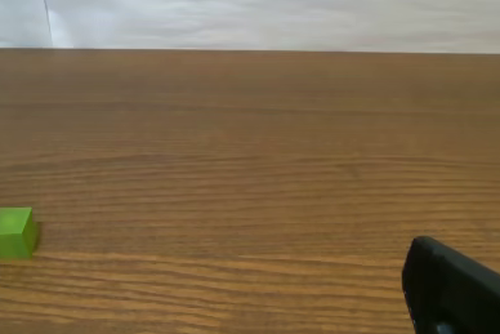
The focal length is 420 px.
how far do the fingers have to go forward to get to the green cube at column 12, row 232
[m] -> 0.127 m
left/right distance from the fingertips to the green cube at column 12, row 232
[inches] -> left by 5.4 in
